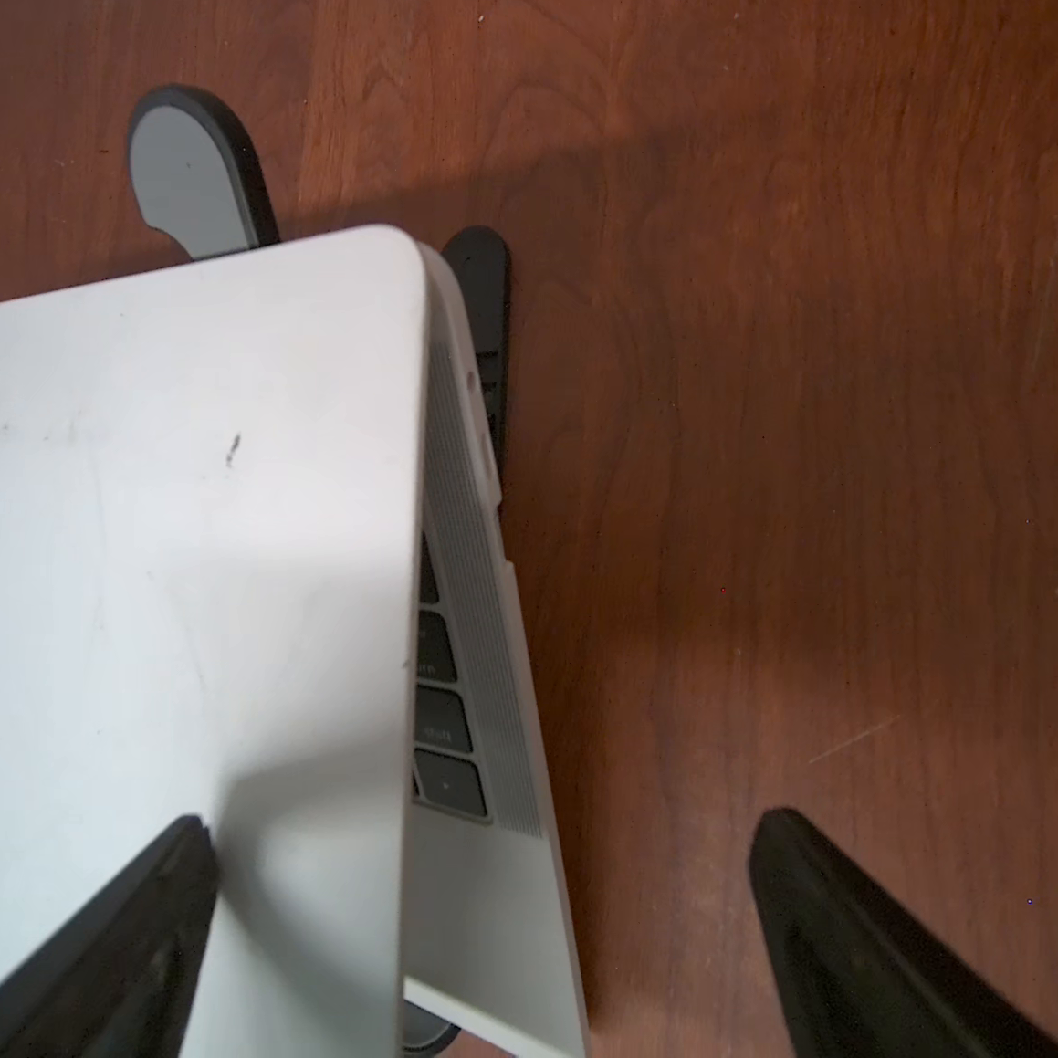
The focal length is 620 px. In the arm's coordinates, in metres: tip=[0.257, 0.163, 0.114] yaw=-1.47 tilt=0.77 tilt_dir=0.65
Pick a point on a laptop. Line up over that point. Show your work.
Laptop: at (91, 607)
Spot straight below the gripper: (651, 736)
Error right in the image ≈ -0.077 m
Error up in the image ≈ 0.034 m
Image right, in the arm's axes = (cos(yaw), sin(yaw)) = (cos(-1.47), sin(-1.47)) = (0.101, -0.995)
Image up, in the arm's axes = (-sin(yaw), cos(yaw)) = (0.995, 0.101)
Move = error right × image right + error up × image up = -0.077 × (0.101, -0.995) + 0.034 × (0.995, 0.101) = (0.026, 0.080) m
Target = tip + move = (0.257, 0.163) + (0.026, 0.080) = (0.283, 0.243) m
Length of the move = √(0.026² + 0.080²) = 0.084 m
Lined up before moving (within 0.02 m)? 0.084 ≥ 0.02, so no
